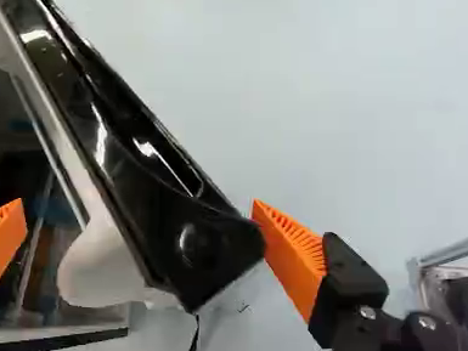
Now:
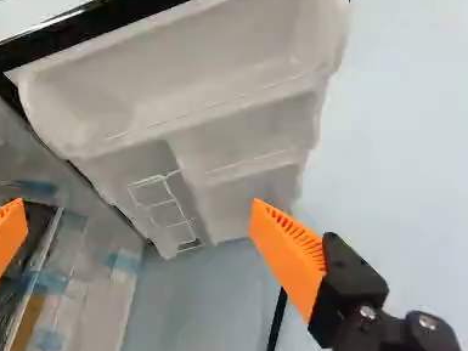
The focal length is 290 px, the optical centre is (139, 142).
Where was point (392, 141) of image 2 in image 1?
[358, 61]
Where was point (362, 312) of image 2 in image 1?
on the gripper
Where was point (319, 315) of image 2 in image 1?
on the gripper
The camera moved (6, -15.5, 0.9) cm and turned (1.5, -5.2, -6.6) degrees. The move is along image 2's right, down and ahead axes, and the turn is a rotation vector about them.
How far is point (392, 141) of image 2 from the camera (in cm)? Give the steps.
Match in image 1: (358, 61)
Lens distortion: small
Without the rotation = (358, 61) rotated by (-1.5, 5.2, 6.6) degrees = (409, 92)
Shift in y = 92 - 141 = -49 px
Pixels from centre = 92 - 142 = -50 px
Depth = (focal length * move down - pixels from centre * move ahead) / shift = (290 * (-15.5) - (-50) * 0.9) / (-49) = (-4495 - (-45)) / (-49) = -4450 / (-49) = 90.8 cm
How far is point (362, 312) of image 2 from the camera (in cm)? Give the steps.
Match in image 1: it moves with the camera, so can't triangulate
Depth by eye ~ 10.3 cm
